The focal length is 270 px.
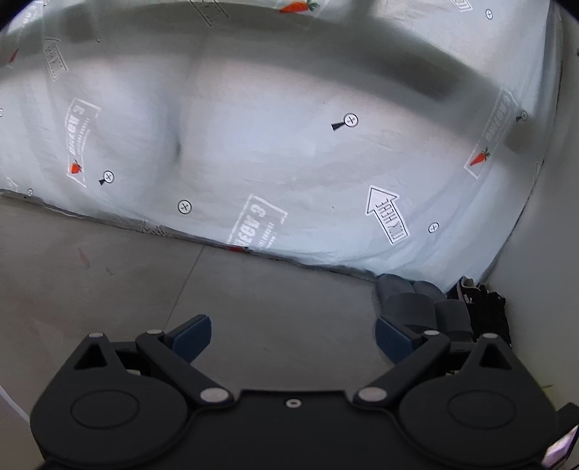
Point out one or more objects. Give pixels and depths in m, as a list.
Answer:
- printed sheet [290,152]: 0.486 m

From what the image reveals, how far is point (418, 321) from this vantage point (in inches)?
17.61

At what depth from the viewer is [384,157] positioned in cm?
47.8

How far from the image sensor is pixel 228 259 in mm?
560

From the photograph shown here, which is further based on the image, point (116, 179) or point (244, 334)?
point (116, 179)

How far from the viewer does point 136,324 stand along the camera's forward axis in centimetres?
34.7

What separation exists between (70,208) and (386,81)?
0.787 metres

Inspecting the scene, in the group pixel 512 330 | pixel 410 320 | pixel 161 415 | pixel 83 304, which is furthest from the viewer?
pixel 512 330

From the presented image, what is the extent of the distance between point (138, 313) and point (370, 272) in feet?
1.670

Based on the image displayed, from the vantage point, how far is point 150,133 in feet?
1.462

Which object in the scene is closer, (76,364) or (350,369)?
(76,364)

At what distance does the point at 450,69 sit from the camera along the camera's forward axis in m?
0.391

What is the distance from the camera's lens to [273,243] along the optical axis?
1.785 ft

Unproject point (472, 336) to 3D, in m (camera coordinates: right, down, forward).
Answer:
(0.394, 0.193, 0.481)

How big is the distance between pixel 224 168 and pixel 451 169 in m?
0.462

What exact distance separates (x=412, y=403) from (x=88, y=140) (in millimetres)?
665

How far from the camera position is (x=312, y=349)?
41.1 cm

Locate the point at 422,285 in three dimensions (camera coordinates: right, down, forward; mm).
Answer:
(333, 95, 644)
